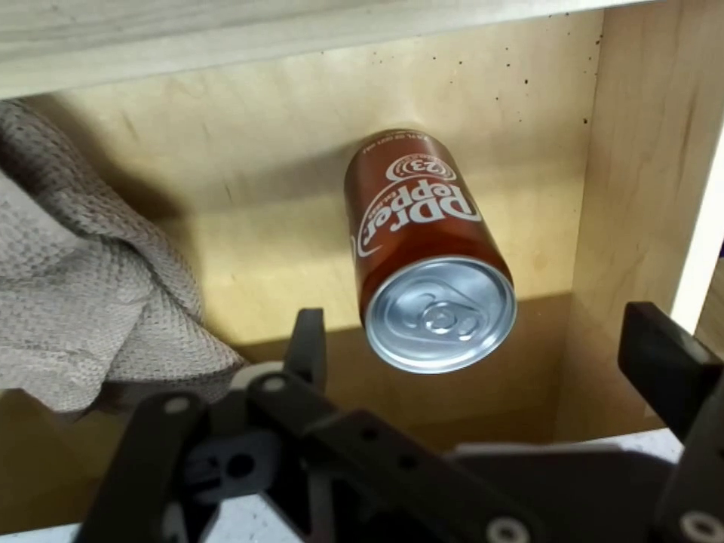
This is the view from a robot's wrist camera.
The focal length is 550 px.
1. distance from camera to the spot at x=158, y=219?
Close to 27.8 cm.
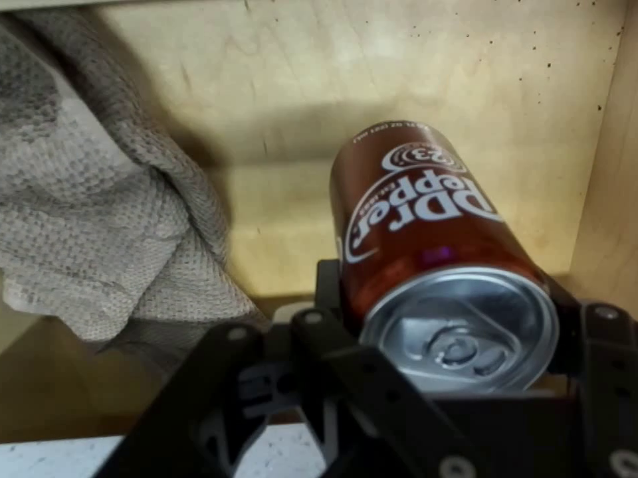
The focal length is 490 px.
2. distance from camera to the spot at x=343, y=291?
Close to 13.8 cm.
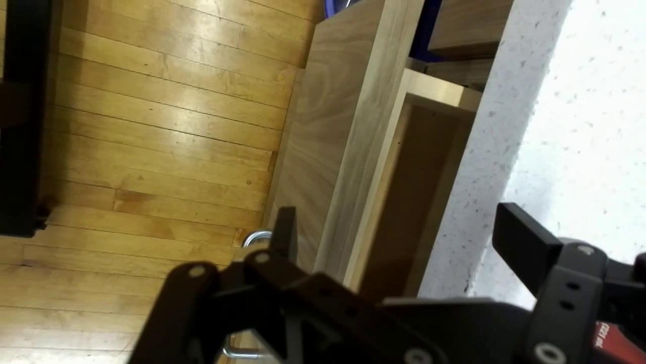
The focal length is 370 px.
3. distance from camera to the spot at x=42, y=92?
Close to 80.1 cm.
